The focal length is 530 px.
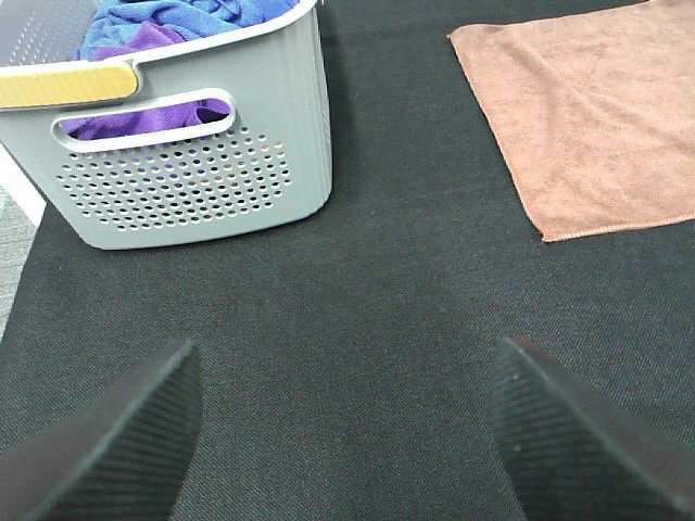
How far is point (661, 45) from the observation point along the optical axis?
1.934 feet

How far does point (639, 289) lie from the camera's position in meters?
0.406

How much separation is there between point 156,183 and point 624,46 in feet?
1.693

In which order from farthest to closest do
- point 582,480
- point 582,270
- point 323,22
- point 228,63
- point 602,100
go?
point 323,22, point 602,100, point 582,270, point 228,63, point 582,480

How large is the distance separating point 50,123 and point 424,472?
12.73 inches

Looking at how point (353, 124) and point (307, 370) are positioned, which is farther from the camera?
point (353, 124)

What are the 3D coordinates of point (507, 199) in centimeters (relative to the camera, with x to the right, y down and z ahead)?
(14.3, -3.3, 47.5)

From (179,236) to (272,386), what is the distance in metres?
0.158

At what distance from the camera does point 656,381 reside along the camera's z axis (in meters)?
0.361

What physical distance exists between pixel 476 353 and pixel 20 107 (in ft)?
1.098

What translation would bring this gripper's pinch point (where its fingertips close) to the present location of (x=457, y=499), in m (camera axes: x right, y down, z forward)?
(0.068, 0.128, 0.206)

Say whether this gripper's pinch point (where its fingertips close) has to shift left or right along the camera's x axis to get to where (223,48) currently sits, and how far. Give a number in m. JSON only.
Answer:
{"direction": "left", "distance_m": 0.072}

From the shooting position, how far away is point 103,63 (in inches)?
12.01

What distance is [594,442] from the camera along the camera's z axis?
0.258 ft

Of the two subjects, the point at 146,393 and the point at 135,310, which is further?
the point at 135,310

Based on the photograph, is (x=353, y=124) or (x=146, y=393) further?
(x=353, y=124)

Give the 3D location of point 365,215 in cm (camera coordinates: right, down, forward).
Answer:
(1.8, -1.9, 47.9)

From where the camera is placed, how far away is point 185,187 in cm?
41.1

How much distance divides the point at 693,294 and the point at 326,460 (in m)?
0.292

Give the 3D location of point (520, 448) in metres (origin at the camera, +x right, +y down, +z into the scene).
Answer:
(0.034, 0.041, 0.105)

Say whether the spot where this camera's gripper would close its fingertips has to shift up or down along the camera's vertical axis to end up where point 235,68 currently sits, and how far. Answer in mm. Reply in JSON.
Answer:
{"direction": "up", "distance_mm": 136}

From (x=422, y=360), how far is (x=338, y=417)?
7.2cm

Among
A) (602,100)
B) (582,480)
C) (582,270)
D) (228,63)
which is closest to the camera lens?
(582,480)

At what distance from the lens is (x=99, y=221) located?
0.431 m

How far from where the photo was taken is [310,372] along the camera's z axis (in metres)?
0.388

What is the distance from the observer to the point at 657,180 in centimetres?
47.0

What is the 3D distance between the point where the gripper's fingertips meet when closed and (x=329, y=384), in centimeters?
27.1
